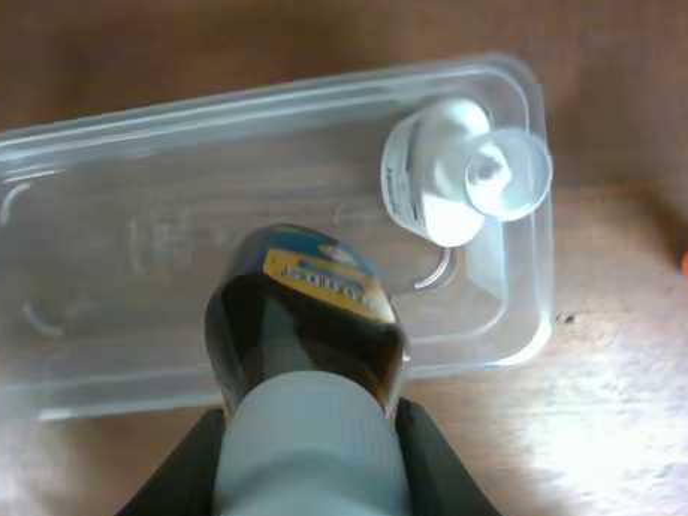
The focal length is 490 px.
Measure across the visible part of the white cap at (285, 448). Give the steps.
Actual size ≈ 2.9 cm
Opposite edges: (222, 448), (398, 448)
Size in the image = 398 - 222 = 176 px
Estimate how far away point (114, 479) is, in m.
0.351
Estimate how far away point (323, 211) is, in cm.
30.7
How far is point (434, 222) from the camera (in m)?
0.203
